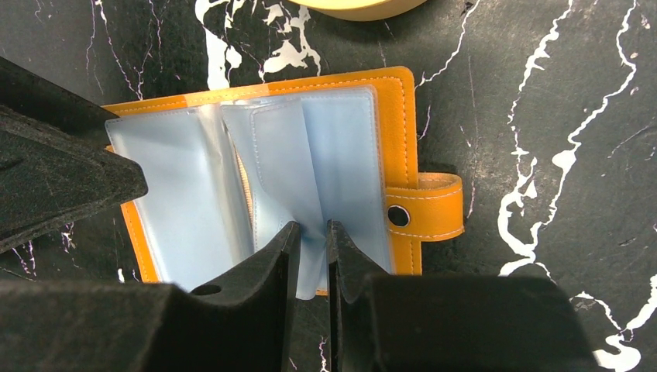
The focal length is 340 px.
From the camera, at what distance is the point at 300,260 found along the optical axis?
0.15 m

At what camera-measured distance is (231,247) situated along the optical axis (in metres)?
0.16

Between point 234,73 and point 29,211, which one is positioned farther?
point 234,73

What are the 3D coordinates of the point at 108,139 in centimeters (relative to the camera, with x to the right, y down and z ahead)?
(-10.8, -2.4, 16.2)

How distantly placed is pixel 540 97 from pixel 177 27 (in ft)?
0.48

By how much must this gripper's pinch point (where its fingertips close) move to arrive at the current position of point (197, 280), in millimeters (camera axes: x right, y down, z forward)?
(-62, 31, 30)

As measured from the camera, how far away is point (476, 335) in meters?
0.03

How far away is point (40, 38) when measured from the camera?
0.17 m

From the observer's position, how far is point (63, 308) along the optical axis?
3.2 centimetres

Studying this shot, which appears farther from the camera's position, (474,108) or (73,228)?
(73,228)

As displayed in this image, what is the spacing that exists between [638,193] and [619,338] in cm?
6.4

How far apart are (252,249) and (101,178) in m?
0.08

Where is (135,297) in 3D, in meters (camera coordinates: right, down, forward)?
(-0.019, 0.011, 0.032)

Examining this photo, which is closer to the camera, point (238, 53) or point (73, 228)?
point (238, 53)

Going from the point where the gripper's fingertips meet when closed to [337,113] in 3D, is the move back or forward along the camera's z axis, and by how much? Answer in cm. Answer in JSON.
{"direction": "back", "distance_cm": 2.3}

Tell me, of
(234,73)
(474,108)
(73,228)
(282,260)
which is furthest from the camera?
(73,228)

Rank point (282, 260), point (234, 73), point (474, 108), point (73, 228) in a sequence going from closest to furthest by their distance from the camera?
point (282, 260), point (474, 108), point (234, 73), point (73, 228)

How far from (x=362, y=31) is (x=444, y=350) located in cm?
12.0

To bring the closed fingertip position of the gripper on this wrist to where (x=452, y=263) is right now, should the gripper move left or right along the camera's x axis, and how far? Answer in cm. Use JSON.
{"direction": "right", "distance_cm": 6.2}

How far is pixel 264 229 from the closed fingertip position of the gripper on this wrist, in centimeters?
2.4

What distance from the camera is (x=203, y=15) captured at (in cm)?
14.0

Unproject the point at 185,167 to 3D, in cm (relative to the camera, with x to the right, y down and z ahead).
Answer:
(-6.6, -1.0, 15.5)

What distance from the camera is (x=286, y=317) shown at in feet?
0.33

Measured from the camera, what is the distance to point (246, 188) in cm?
15.7

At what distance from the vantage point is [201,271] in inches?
6.92

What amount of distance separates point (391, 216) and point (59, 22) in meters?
0.18

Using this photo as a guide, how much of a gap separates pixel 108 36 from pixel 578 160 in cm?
20.6
